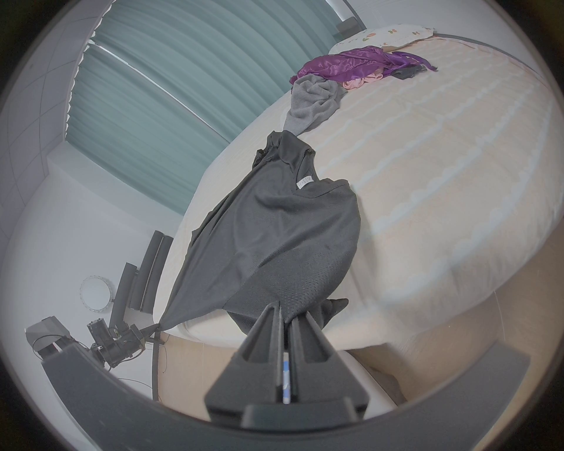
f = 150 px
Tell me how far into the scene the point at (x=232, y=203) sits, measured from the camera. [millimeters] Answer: 444 millimeters.
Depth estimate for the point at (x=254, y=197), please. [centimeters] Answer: 36.4 centimeters.
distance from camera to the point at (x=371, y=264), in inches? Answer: 5.9 inches.
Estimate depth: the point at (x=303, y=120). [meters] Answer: 0.357 meters.
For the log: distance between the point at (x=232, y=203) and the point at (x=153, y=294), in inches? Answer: 84.0 inches.
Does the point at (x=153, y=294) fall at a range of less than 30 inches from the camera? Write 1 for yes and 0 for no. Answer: 0
